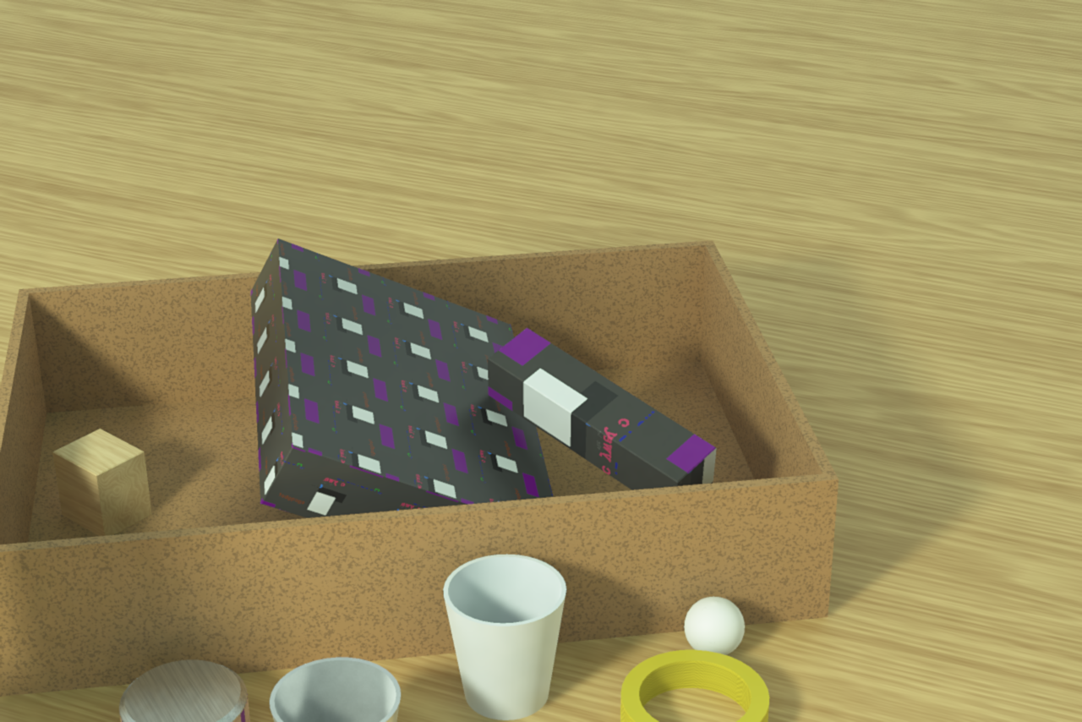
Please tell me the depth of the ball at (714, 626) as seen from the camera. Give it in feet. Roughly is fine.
5 ft.
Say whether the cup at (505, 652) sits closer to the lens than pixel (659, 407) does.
Yes.
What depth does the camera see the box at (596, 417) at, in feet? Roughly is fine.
5 ft.
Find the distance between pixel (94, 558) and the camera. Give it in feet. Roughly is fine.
4 ft.
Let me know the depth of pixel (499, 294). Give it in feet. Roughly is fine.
6 ft.
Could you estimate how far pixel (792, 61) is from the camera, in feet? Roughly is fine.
8 ft.
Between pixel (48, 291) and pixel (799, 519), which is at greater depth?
Pixel (48, 291).
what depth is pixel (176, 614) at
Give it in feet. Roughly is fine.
4 ft.
